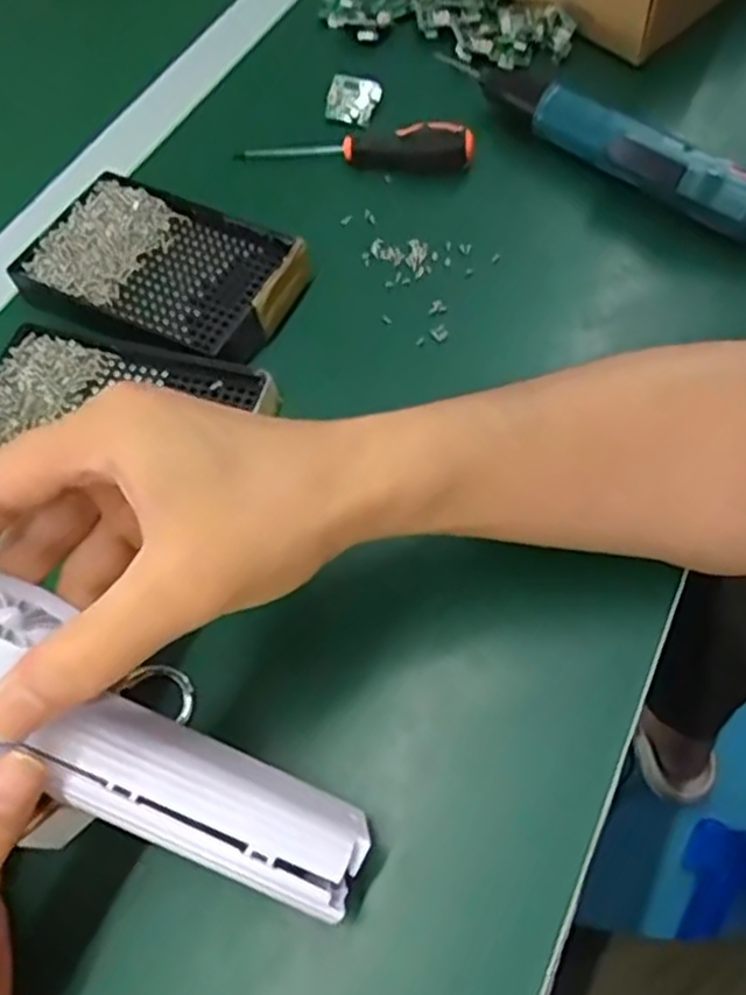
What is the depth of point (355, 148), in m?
0.46
